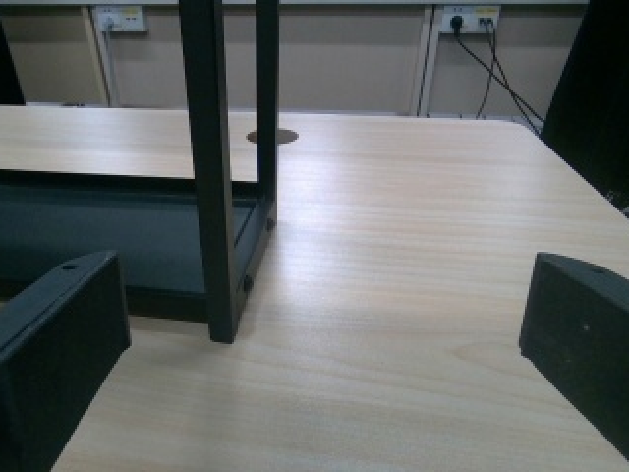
3D distance between the rack leg at (213, 177) and pixel (478, 109):
1.321 m.
3D distance between pixel (476, 75) and pixel (600, 117):
0.368 m.
3D distance between pixel (107, 79) and pixel (209, 339):
1.289 m.
3D distance between pixel (462, 439) and pixel (91, 69):
1.366 m.
further back: pixel (600, 117) or the rack leg at (213, 177):
Pixel (600, 117).
pixel (107, 79) camera distance:
1.185 m.
depth difference (pixel (476, 75) farther than pixel (462, 439)):
1.113 m.
